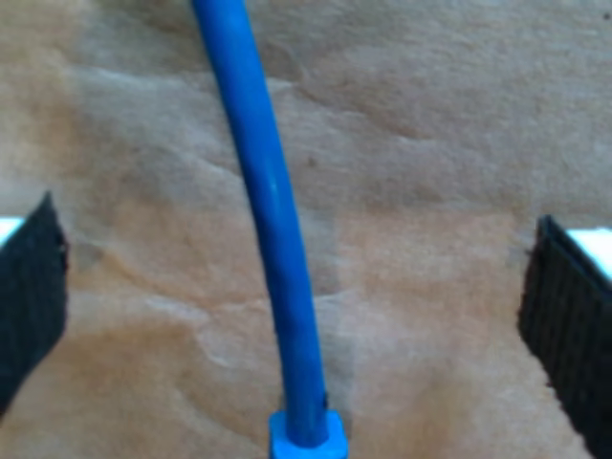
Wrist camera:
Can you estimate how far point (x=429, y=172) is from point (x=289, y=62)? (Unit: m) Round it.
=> I'd say 0.03 metres.
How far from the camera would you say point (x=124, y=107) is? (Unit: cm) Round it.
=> 10 centimetres, roughly.
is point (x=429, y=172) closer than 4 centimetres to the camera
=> no
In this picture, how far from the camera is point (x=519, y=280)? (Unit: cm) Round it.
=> Somewhere near 10 centimetres.
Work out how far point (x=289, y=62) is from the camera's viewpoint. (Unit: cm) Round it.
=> I'd estimate 9 centimetres.
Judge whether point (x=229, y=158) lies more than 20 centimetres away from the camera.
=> no
